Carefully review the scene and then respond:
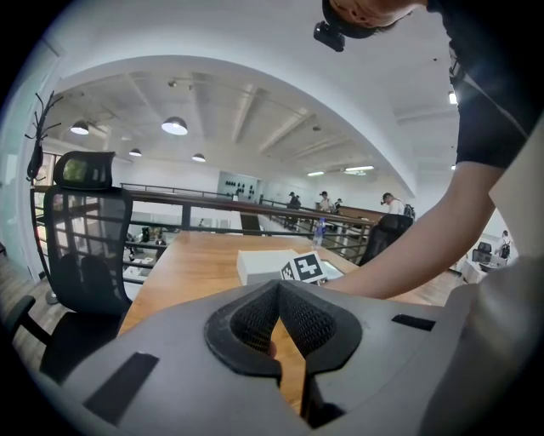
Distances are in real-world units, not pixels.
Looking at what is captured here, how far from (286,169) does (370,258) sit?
5954 mm

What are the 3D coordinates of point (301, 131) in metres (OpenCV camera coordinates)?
(0.912, -2.834, 3.771)

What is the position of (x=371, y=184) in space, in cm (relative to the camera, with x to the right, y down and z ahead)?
(407.8, -135.7, 456.0)

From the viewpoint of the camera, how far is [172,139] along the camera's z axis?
4.198 m

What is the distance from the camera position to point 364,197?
4830mm

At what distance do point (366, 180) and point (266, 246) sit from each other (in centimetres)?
589.7

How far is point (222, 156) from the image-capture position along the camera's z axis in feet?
17.744

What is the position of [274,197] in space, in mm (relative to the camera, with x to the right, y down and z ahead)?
(12, -1007, 6551)

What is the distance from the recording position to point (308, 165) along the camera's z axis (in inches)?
232.33

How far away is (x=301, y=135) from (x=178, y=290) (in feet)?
16.405

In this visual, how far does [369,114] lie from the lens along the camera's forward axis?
55.24 inches

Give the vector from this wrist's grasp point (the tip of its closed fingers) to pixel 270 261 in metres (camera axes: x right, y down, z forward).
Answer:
(-0.020, 0.111, 0.342)

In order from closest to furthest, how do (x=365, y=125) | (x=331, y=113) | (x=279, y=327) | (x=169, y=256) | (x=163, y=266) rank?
(x=279, y=327) < (x=163, y=266) < (x=169, y=256) < (x=331, y=113) < (x=365, y=125)

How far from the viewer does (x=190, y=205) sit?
837mm

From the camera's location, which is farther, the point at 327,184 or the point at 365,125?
the point at 327,184

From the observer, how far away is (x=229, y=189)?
235.23 inches

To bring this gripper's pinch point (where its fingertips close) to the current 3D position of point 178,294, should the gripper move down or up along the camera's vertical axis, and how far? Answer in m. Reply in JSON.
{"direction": "down", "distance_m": 0.164}

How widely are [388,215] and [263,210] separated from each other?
112.5 centimetres

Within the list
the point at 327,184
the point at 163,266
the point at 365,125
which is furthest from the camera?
the point at 327,184

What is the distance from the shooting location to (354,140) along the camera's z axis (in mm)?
1530

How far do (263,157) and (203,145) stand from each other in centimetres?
287.8

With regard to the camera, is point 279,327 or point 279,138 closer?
point 279,327

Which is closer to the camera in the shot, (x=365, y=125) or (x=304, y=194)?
(x=365, y=125)

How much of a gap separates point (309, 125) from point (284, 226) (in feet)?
11.191

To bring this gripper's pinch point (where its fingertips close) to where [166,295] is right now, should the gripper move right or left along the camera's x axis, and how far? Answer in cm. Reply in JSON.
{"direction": "left", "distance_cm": 30.0}

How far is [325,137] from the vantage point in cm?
376.5

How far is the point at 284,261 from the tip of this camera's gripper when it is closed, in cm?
38.3
